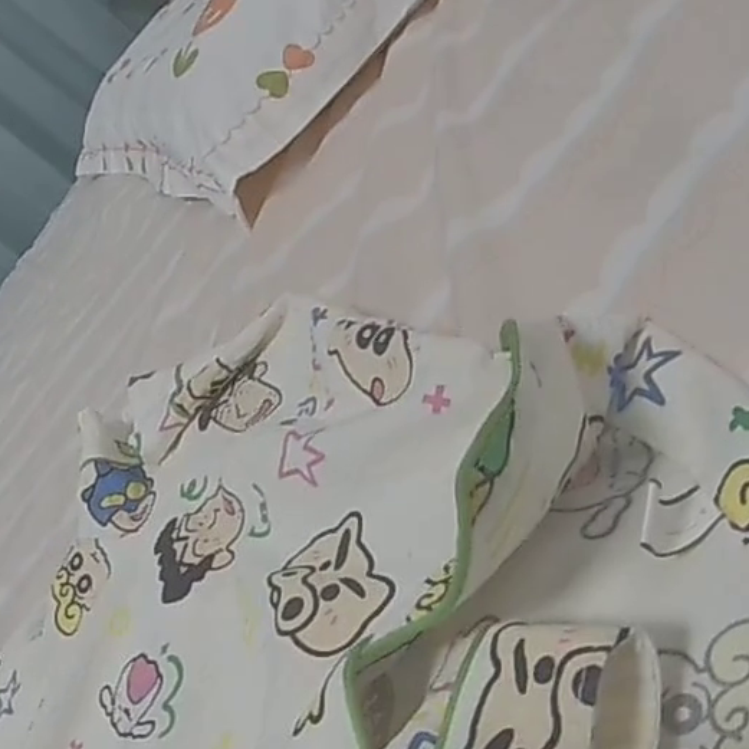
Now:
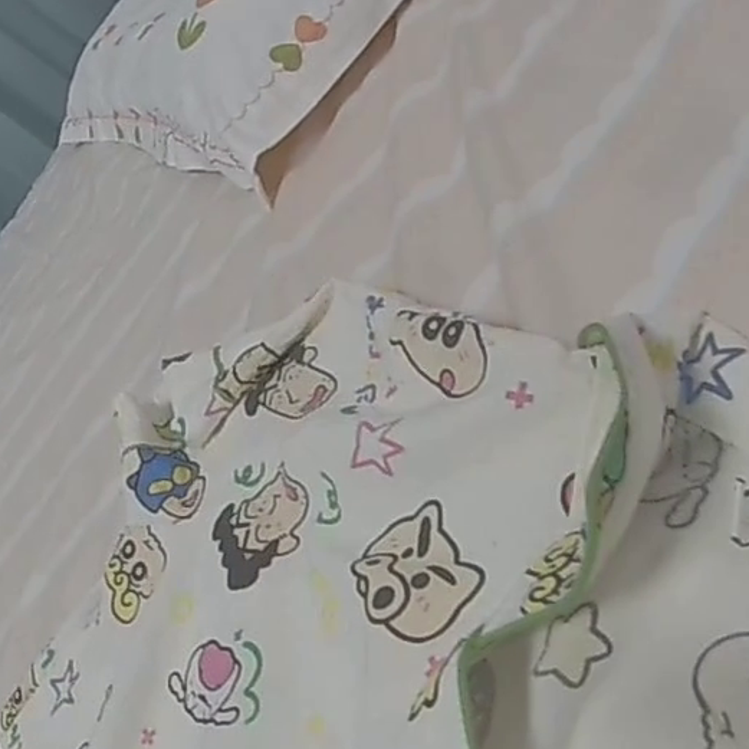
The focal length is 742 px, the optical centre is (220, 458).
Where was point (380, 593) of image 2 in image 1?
[289, 604]
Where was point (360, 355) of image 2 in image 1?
[304, 368]
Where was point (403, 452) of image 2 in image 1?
[324, 460]
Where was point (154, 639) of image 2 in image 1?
[91, 651]
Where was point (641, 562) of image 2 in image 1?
[552, 575]
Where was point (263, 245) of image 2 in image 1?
[239, 267]
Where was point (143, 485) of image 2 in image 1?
[96, 498]
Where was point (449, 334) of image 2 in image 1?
[380, 341]
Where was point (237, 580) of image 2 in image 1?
[171, 593]
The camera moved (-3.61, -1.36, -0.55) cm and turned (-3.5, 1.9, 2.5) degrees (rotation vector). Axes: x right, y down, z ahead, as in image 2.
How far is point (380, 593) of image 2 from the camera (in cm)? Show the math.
Same point in image 1: (289, 604)
Lens distortion: small
With the camera's turn undone = (289, 604) rotated by (3.5, -1.9, -2.5) degrees = (269, 555)
Disparity in x = 269 − 380 = -111 px
Pixels from centre = 269 − 220 = 49 px
Depth = (focal length × move right − pixels from centre × move ahead) / disparity = (742 × (-3.61) − 49 × (-0.55)) / (-111) = (-2678.62 − (-26.95)) / (-111) = -2651.67 / (-111) = 23.9 cm
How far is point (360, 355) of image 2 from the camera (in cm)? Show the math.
Same point in image 1: (304, 368)
Lens distortion: small
With the camera's turn undone = (304, 368) rotated by (3.5, -1.9, -2.5) degrees = (275, 319)
Disparity in x = 275 − 360 = -85 px
Pixels from centre = 275 − 220 = 55 px
Depth = (focal length × move right − pixels from centre × move ahead) / disparity = (742 × (-3.61) − 55 × (-0.55)) / (-85) = (-2678.62 − (-30.25)) / (-85) = -2648.37 / (-85) = 31.2 cm
